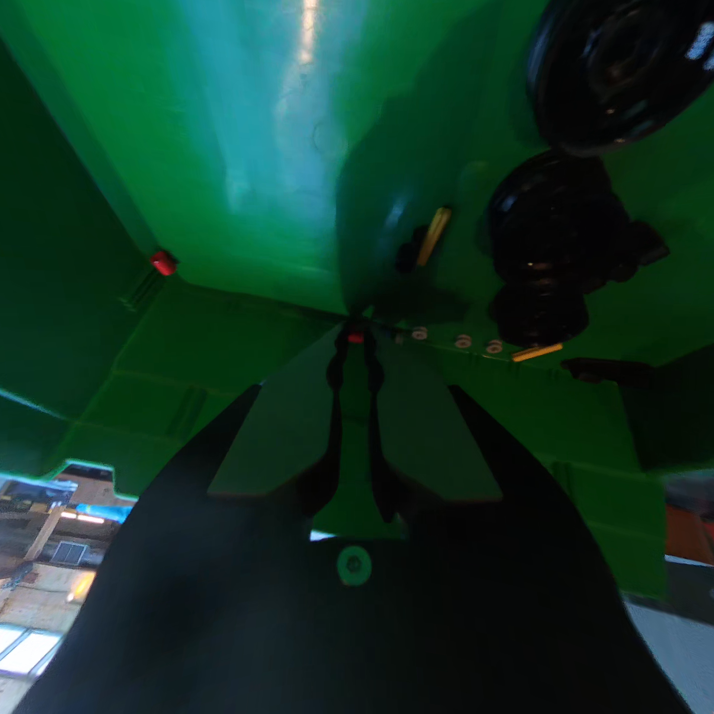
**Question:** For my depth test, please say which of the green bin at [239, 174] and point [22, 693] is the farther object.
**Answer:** Point [22, 693] is the farther one.

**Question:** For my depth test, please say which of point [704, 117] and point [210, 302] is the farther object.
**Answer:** Point [210, 302] is the farther one.

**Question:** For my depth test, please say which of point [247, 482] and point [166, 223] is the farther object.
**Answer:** Point [166, 223] is the farther one.

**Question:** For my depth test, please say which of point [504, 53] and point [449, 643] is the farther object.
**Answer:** Point [504, 53] is the farther one.

